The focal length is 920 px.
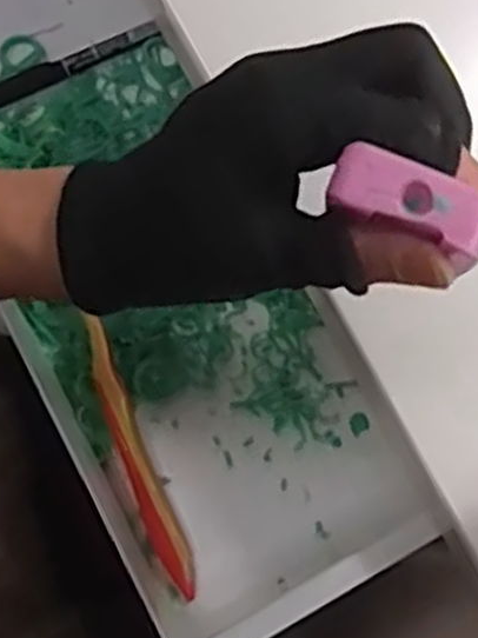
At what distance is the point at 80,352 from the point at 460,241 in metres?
0.267

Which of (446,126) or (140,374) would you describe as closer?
(446,126)

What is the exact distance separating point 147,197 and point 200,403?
200 millimetres

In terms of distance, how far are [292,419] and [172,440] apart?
6.0 centimetres

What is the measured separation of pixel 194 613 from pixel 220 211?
0.233 meters

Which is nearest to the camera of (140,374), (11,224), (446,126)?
(446,126)

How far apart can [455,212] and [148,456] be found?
0.256 metres

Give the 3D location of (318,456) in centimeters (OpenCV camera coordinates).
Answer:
(3.9, 6.6, 45.2)

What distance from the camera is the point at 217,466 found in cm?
45.4

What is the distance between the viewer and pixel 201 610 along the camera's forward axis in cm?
43.3

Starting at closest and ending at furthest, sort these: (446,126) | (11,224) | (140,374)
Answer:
(446,126) < (11,224) < (140,374)

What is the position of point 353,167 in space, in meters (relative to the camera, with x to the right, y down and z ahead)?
(0.031, -0.041, 0.246)

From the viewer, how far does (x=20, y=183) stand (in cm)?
30.9

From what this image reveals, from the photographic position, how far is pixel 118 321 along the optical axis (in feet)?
1.528

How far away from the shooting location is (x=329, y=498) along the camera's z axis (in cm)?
44.6

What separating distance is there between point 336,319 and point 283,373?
0.131ft

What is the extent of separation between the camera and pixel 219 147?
271mm

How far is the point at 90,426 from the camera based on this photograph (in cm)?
45.7

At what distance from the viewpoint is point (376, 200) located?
24.4 cm

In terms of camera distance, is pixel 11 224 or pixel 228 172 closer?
pixel 228 172

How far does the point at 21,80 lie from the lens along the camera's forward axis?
0.488 metres

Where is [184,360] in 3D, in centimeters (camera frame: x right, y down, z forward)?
(-2.7, 2.0, 46.6)
